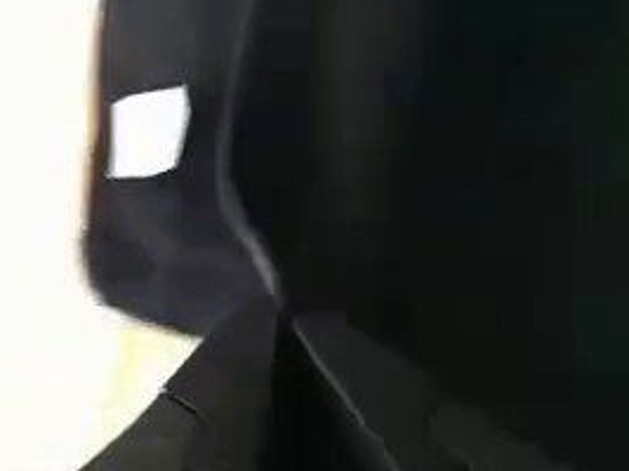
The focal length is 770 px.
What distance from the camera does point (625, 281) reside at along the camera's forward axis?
15.3 centimetres

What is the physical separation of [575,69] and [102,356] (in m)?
0.176

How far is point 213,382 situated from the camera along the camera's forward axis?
75mm

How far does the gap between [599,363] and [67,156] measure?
19.1 centimetres

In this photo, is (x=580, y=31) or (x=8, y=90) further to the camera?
(x=8, y=90)

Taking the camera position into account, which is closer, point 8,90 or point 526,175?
point 526,175

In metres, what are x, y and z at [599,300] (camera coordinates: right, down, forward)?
(0.053, 0.012, 0.153)

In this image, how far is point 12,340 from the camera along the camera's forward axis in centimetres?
28.5

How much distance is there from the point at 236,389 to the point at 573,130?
0.107 m

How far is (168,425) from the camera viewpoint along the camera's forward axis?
0.067 metres

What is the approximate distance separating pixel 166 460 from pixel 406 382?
2.8 cm

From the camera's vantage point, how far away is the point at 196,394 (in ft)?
0.239

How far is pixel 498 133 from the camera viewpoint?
0.519 ft

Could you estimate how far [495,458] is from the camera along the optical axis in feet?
0.212

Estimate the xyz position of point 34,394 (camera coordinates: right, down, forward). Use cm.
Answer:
(-10.6, 6.0, 27.8)

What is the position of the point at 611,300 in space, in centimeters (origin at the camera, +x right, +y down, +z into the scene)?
(5.5, 1.2, 15.3)

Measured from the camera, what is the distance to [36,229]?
27.7cm

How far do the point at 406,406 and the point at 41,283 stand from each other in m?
0.230

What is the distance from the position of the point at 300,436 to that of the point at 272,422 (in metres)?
0.020

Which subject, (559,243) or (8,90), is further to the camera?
(8,90)

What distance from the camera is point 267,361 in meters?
0.082
